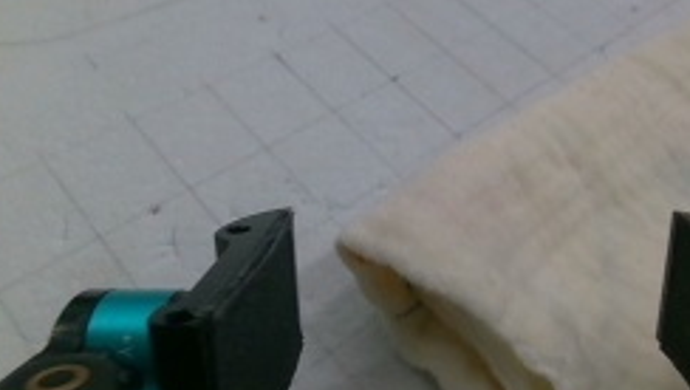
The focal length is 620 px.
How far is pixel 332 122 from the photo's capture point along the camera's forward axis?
0.502 ft

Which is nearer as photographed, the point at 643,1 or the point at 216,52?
the point at 216,52

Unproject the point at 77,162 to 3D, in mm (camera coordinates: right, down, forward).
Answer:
(-57, -7, 142)

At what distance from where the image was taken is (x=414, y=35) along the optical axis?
0.17 metres

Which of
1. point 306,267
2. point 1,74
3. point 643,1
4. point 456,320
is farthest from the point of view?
point 643,1

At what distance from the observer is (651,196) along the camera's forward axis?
128mm

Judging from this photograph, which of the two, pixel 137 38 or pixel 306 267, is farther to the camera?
pixel 137 38

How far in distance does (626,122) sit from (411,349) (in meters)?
0.07

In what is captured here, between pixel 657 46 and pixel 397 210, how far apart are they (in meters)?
0.09

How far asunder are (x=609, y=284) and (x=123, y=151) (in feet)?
0.36

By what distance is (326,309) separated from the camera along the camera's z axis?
12.3cm

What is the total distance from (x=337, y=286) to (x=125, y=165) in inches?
2.17

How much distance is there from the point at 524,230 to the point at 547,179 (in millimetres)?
15

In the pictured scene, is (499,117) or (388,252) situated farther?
(499,117)

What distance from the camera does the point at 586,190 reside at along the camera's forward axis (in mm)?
127

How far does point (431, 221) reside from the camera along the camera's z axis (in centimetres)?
10.9

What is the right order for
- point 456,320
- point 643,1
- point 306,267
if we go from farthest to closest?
1. point 643,1
2. point 306,267
3. point 456,320

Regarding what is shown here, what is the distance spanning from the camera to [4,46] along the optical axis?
0.16 meters

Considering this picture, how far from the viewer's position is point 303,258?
0.13 metres

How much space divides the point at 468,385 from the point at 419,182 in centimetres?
3.9

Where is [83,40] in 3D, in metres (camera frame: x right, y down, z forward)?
(-0.065, -0.038, 0.164)

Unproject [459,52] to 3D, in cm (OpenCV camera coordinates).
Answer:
(3.2, -4.0, 17.2)

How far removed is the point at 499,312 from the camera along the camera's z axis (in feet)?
0.30
